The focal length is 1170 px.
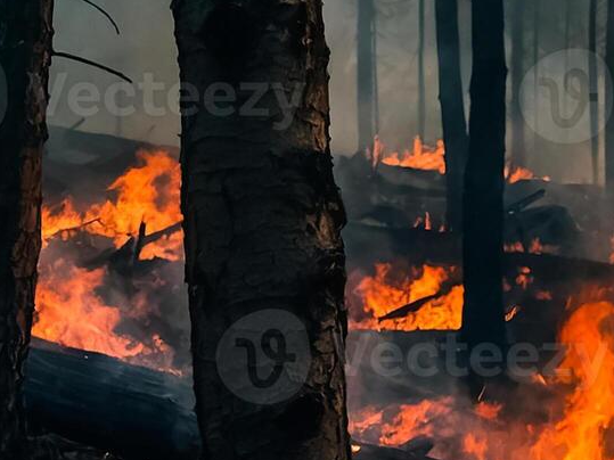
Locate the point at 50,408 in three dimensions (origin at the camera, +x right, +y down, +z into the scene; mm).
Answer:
(-1717, 1202, 8529)

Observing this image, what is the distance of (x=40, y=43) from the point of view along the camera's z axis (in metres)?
7.28

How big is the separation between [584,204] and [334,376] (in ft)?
60.5

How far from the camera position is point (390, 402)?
38.9 ft

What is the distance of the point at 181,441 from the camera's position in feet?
27.2

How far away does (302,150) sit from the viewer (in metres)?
3.37

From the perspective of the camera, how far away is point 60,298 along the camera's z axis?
13568mm

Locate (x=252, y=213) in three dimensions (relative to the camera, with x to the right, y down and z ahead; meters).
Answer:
(-0.15, -0.05, 3.37)

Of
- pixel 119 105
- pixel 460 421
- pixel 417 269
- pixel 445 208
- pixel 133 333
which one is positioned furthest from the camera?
pixel 119 105

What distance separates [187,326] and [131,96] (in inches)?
1290

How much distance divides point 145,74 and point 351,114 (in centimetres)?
1506

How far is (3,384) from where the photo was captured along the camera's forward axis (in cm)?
751

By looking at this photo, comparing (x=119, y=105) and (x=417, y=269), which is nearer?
(x=417, y=269)

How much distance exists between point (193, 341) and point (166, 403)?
17.4ft

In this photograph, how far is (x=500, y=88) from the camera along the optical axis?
13.6 m

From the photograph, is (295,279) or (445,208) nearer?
(295,279)

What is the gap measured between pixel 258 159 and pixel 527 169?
35.6 m

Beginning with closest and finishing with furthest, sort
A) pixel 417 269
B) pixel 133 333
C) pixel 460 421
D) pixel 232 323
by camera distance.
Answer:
pixel 232 323 < pixel 460 421 < pixel 133 333 < pixel 417 269

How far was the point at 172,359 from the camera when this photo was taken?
1295 cm

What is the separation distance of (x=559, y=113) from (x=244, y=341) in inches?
1851

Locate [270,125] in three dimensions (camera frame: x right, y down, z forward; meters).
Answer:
(-0.10, -0.30, 3.35)

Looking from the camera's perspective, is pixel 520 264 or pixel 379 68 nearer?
pixel 520 264

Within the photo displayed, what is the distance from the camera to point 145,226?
51.4 ft
